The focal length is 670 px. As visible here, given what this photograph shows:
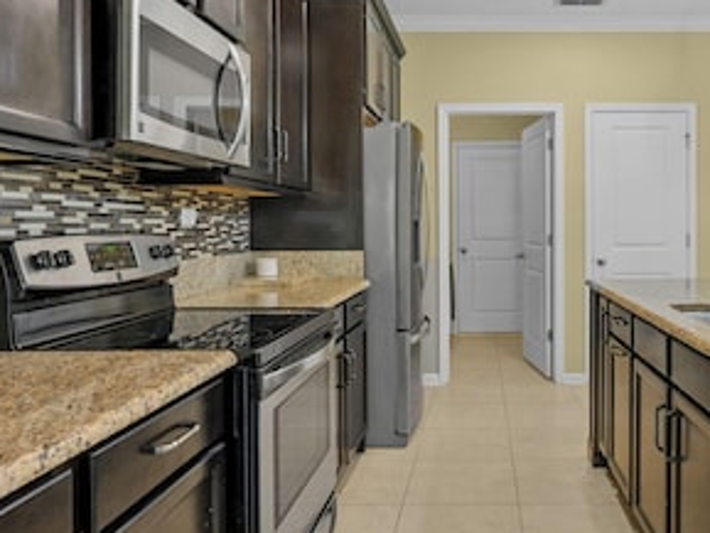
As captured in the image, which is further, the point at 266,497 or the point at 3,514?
the point at 266,497

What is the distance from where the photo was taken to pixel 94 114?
1.54 m

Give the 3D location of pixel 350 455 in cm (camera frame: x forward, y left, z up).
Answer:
(313, -1, -85)

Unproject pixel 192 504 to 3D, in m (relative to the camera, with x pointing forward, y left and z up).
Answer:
(1.44, 0.30, -0.47)

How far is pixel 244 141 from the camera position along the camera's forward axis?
2184mm

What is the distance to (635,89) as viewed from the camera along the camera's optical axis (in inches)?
176

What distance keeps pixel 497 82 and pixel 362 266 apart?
6.44 feet

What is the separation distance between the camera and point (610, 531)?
2.42 metres

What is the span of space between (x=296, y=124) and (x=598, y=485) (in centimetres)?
219

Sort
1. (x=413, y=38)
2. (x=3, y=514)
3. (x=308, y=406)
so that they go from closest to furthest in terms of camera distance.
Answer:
1. (x=3, y=514)
2. (x=308, y=406)
3. (x=413, y=38)

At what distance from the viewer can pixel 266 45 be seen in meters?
2.72

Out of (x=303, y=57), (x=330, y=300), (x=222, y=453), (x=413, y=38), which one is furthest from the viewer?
(x=413, y=38)

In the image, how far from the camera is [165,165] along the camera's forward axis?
2.18 m

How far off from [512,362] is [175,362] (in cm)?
442

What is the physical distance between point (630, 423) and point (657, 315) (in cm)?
61

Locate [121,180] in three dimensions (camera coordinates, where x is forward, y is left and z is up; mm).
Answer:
(2408, 749, 297)

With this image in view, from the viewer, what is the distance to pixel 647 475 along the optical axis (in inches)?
81.7

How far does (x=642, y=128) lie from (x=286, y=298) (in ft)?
10.4

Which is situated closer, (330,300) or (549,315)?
(330,300)

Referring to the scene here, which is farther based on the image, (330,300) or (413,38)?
(413,38)

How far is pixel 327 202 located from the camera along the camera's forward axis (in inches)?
140

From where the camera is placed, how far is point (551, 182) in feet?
15.3

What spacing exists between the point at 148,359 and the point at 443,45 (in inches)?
150
